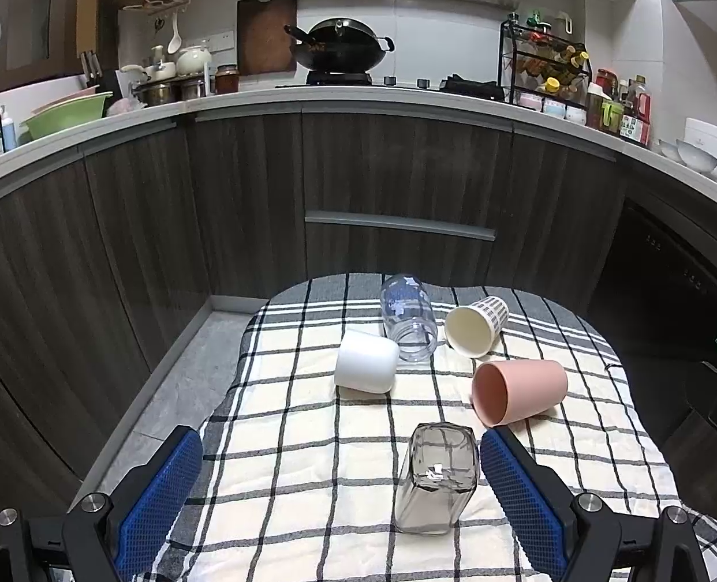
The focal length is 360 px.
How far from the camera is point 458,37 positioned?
1.162 metres

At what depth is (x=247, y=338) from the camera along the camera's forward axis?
48.3cm

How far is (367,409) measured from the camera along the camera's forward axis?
1.263ft

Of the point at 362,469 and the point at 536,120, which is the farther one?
the point at 536,120

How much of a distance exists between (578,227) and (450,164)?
458mm

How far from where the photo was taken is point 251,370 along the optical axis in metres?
0.428

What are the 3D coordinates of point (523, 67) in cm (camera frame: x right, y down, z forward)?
(67.4, -92.8, 111.5)

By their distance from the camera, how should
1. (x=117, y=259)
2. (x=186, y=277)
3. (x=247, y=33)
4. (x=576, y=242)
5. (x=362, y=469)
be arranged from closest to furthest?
1. (x=362, y=469)
2. (x=117, y=259)
3. (x=576, y=242)
4. (x=186, y=277)
5. (x=247, y=33)

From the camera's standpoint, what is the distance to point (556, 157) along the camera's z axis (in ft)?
2.852

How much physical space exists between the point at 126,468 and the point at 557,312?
1.096 meters

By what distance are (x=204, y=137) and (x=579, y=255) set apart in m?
1.257

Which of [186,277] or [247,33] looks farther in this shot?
[247,33]

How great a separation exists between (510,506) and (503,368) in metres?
0.293

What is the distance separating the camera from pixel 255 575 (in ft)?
0.699

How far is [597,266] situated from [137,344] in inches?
57.33

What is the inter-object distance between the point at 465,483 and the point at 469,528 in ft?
0.291

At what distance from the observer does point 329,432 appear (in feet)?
1.158

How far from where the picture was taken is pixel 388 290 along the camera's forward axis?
0.495m

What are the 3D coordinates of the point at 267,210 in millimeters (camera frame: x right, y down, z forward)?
(-285, -261, 1082)

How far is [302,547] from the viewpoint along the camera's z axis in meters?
0.241

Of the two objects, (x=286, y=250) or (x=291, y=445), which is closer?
(x=291, y=445)

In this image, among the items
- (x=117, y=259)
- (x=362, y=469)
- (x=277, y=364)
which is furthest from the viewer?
(x=117, y=259)

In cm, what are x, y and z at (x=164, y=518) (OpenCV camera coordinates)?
(-4.9, 5.6, 6.5)
